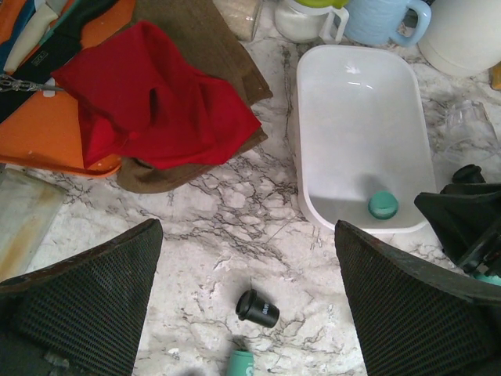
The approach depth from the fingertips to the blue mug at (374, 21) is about 0.381 meters.
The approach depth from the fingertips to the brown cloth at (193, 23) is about 0.344 meters.
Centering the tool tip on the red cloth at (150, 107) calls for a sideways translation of 0.082 meters left.
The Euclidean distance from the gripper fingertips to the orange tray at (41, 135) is 0.362 meters.
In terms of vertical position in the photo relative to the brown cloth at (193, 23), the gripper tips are further down.
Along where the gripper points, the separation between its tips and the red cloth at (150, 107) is 0.146 meters.
